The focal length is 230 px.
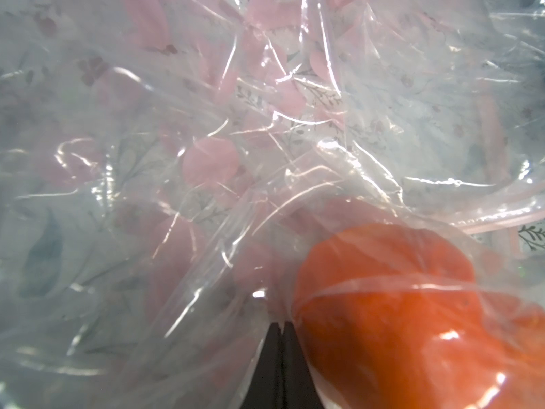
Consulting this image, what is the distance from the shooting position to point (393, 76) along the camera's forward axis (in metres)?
0.174

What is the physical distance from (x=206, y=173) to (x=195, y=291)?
0.057m

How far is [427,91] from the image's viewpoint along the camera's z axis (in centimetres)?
17.9

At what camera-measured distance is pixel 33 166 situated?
0.360ft

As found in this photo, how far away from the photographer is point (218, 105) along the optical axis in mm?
136

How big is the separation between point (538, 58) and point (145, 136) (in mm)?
379

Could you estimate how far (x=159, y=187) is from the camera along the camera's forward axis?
0.119 meters

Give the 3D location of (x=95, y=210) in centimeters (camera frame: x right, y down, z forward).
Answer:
(-8.3, 0.3, 11.1)

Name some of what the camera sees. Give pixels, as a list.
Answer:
- orange (413, 319)

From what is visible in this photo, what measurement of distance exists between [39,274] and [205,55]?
0.437 feet

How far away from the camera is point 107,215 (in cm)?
11.2

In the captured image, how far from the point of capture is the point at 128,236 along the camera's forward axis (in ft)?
0.366

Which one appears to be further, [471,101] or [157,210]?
[471,101]

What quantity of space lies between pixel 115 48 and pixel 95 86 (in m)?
0.025

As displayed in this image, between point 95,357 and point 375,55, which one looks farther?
point 375,55

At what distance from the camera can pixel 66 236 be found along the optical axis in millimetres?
106

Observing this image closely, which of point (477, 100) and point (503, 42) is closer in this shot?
point (477, 100)

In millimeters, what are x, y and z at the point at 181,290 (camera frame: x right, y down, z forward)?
(-43, 38, 111)
